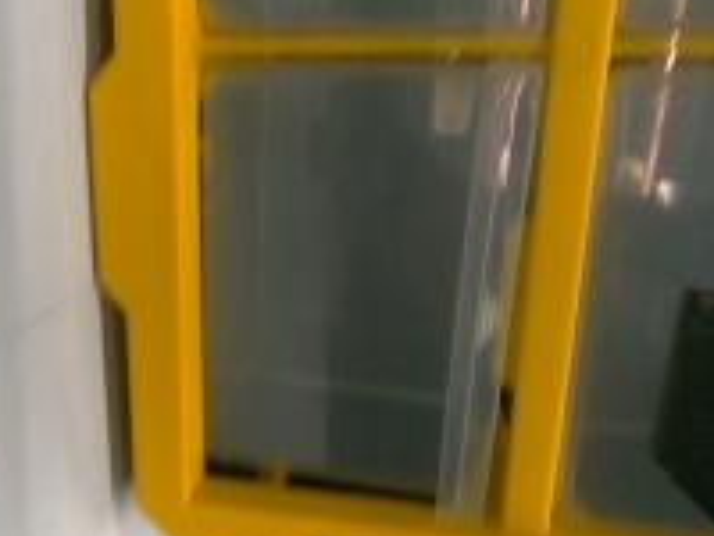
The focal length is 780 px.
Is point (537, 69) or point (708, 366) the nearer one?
point (708, 366)

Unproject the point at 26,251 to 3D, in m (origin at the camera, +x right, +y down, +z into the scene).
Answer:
(-0.073, -0.004, 0.163)

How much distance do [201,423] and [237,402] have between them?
1.2 cm

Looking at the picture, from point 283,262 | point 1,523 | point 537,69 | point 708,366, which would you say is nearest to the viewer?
point 708,366

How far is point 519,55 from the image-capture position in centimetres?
18.0

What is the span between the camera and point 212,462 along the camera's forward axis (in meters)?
0.221

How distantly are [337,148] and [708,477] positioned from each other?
12.3 centimetres

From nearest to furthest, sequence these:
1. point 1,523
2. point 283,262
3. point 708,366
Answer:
point 708,366 → point 1,523 → point 283,262

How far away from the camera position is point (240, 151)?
197 millimetres

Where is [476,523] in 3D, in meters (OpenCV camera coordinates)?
(0.031, 0.067, 0.206)

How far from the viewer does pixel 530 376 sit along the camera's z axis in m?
0.195

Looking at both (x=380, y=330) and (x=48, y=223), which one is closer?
(x=48, y=223)

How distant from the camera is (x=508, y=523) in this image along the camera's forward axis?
205 millimetres

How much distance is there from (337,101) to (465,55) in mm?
31

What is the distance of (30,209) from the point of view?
16.3 centimetres

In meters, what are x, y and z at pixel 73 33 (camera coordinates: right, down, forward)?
(-0.067, -0.055, 0.178)

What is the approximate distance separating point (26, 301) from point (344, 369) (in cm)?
8.4

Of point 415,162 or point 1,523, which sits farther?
point 415,162

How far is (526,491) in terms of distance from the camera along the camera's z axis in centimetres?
20.2

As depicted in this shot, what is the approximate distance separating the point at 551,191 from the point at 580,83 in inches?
0.94

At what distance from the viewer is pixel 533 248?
188 millimetres

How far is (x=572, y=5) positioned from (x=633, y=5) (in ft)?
0.044

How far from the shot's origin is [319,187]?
0.646 feet
